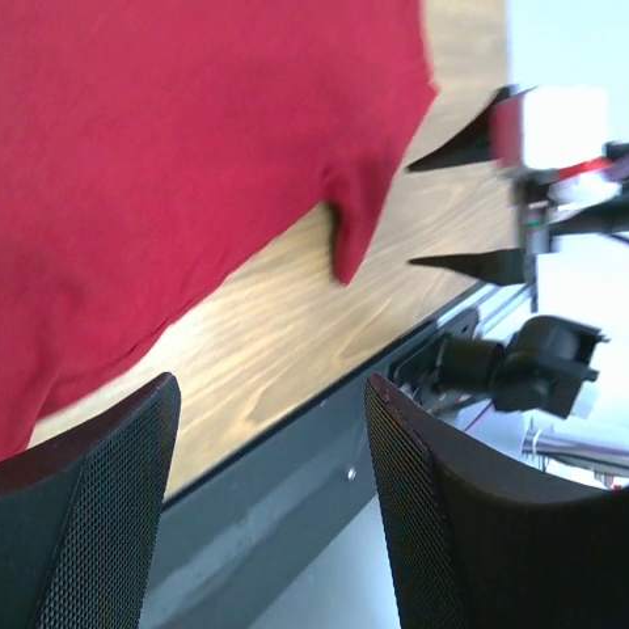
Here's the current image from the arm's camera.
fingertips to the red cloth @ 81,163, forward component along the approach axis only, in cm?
approximately 13.7 cm
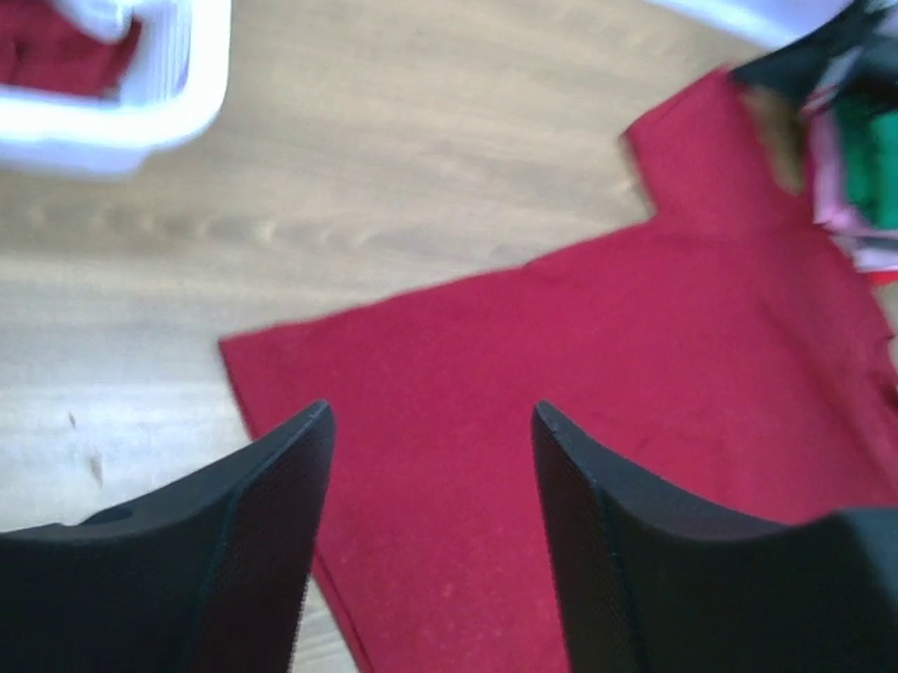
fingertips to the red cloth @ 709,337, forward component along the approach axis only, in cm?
approximately 22.3 cm
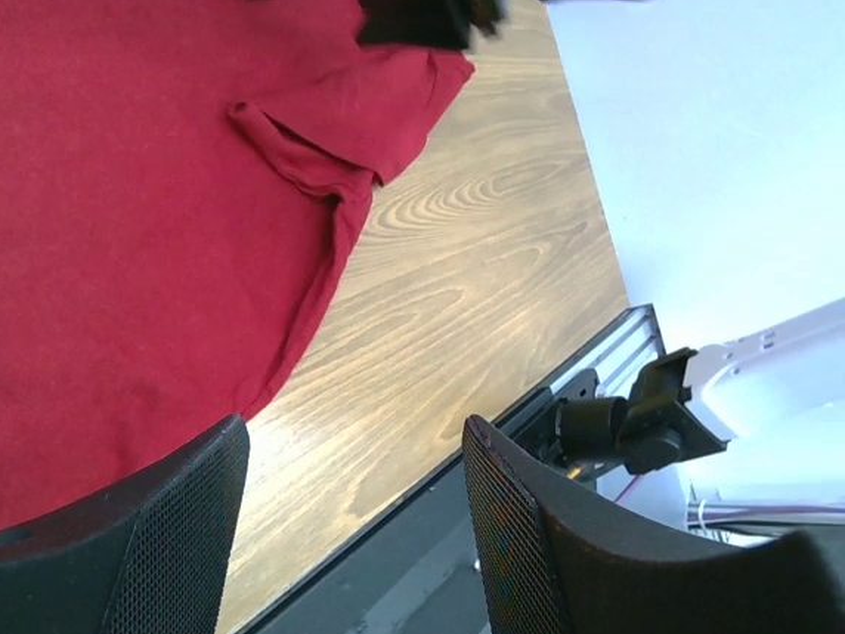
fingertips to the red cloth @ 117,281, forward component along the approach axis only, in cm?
approximately 12.9 cm
